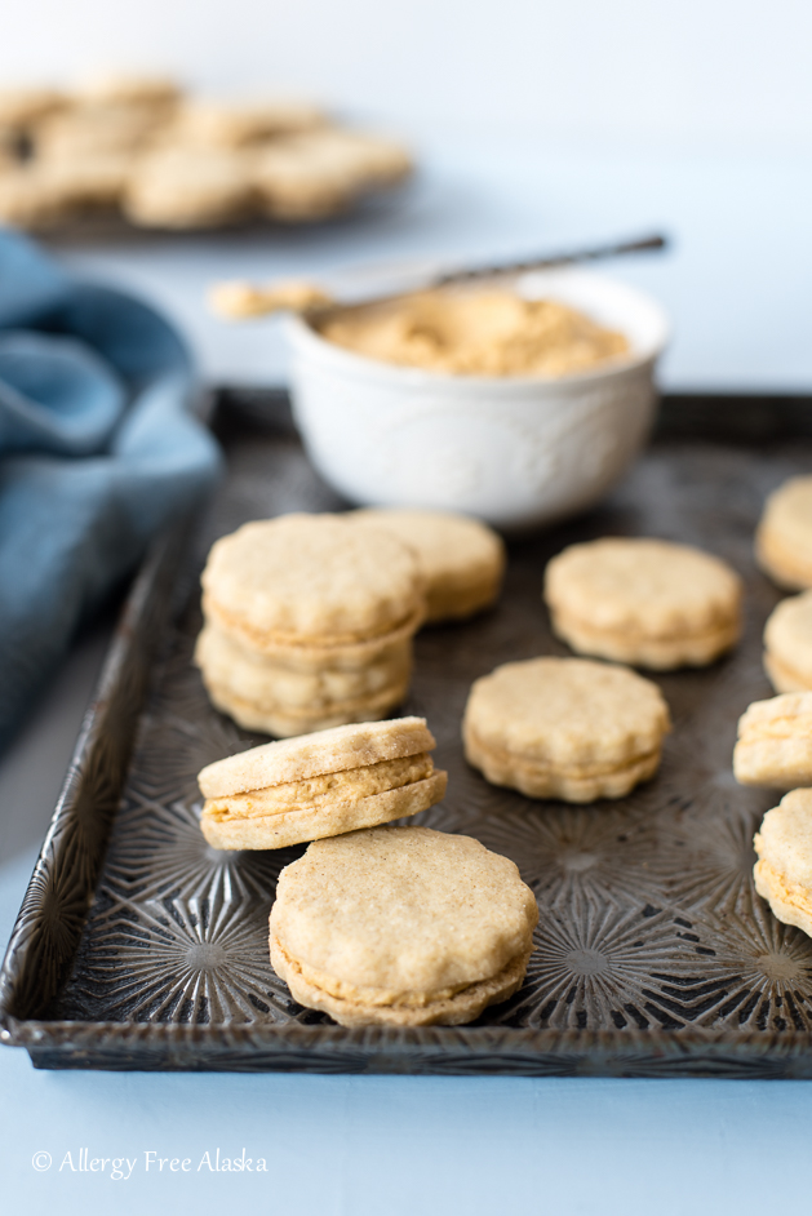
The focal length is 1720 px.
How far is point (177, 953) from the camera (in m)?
0.357
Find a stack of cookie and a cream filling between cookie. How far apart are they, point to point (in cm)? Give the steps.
Stack of cookie: at (309, 624), depth ≈ 40.0 cm
Cream filling between cookie: at (390, 995), depth ≈ 32.9 cm
Difference in the image plane ≈ 7.3 cm
Depth difference = 40.0 − 32.9 = 7.1 cm
Straight-line distance = √(difference in the image plane² + depth difference²) = √(7.3² + 7.1²) = 10.2 cm
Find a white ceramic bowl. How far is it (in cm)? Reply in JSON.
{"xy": [483, 420], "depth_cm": 48.6}
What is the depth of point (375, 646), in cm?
40.5
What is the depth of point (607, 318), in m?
0.546
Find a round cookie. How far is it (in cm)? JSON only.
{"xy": [402, 928], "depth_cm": 33.7}
